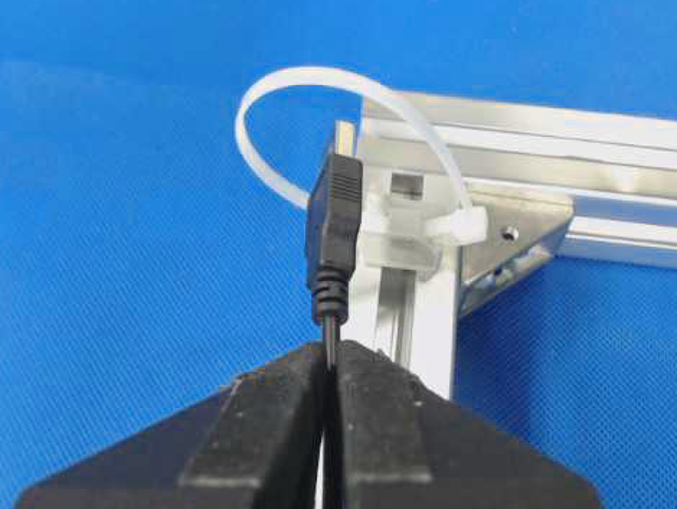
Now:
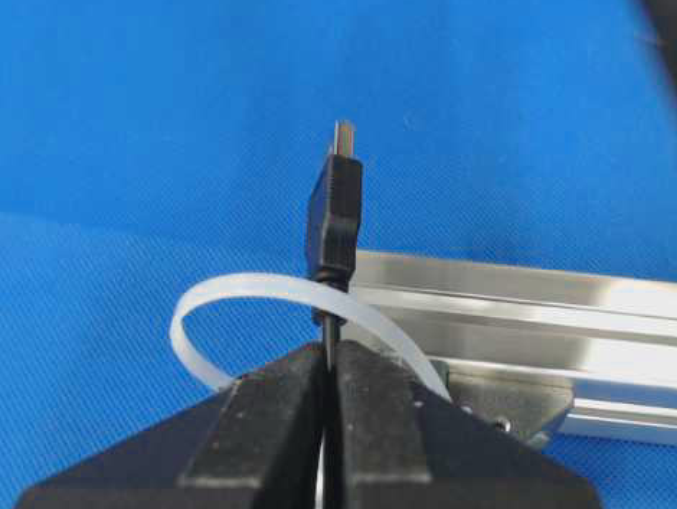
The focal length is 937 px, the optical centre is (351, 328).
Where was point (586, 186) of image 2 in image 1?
[594, 52]
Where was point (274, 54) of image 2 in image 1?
out of view
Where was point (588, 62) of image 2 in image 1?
out of view
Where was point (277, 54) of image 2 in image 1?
out of view
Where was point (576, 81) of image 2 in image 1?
out of view
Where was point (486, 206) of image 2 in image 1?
[500, 70]
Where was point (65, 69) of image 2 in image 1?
out of view
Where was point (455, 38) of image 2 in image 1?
out of view
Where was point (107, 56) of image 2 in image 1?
out of view
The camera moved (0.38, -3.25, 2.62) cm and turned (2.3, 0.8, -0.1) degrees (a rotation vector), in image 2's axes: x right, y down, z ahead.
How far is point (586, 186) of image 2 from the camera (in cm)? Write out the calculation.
Match in image 1: (594, 52)
Lens distortion: small
With the camera's turn undone = (594, 52) rotated by (-2.3, -0.8, 0.1) degrees = (578, 94)
Shift in y = 94 - 186 = -92 px
Pixels from centre = 94 - 328 = -234 px
Depth = (focal length * move down - pixels from centre * move ahead) / shift = (937 * (-3.25) - (-234) * 2.62) / (-92) = (-3045.25 - (-613.08)) / (-92) = -2432.17 / (-92) = 26.4 cm
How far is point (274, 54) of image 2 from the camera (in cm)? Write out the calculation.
Match in image 1: out of view, so can't triangulate
Depth ~ 28.9 cm
